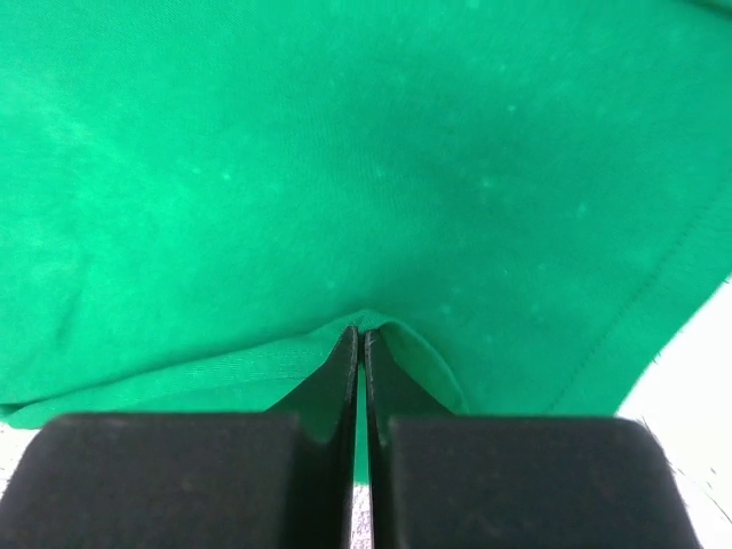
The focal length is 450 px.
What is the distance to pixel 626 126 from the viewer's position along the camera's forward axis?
0.442ft

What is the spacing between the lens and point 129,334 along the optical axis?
0.618 ft

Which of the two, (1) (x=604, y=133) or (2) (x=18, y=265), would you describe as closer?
(1) (x=604, y=133)

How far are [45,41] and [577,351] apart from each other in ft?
0.715

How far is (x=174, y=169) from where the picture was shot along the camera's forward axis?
0.164m

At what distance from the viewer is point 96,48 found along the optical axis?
155 mm

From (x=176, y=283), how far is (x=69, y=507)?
0.519 ft

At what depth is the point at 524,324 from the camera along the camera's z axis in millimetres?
159

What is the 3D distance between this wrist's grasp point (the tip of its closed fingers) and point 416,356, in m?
0.028

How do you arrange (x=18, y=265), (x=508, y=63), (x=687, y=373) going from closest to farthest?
(x=508, y=63)
(x=687, y=373)
(x=18, y=265)

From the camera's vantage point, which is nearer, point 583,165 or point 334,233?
point 583,165

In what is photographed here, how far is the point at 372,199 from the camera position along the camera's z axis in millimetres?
155

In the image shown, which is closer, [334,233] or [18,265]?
[334,233]

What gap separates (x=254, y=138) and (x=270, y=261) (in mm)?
44

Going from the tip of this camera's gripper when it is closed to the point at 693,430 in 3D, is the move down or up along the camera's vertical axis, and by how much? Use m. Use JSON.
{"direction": "down", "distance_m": 0.036}

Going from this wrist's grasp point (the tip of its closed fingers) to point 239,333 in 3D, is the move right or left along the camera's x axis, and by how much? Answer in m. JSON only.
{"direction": "left", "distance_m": 0.049}

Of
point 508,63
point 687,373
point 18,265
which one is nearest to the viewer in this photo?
point 508,63

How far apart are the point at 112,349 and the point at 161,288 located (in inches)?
1.57

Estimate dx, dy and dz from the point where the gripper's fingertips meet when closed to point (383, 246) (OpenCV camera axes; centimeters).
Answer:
(0.7, -3.1, 1.0)

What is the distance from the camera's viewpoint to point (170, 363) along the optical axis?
19.0cm

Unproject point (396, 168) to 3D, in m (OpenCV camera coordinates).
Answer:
(0.010, -0.037, 0.151)

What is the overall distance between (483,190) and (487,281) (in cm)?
3.2

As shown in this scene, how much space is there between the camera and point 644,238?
143mm

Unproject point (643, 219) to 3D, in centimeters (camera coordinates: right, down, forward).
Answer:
(8.8, -1.9, 14.2)

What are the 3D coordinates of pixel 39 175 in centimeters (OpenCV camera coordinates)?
(-12.8, -4.1, 17.4)

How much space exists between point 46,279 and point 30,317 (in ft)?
0.070

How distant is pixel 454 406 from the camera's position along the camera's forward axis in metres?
0.170
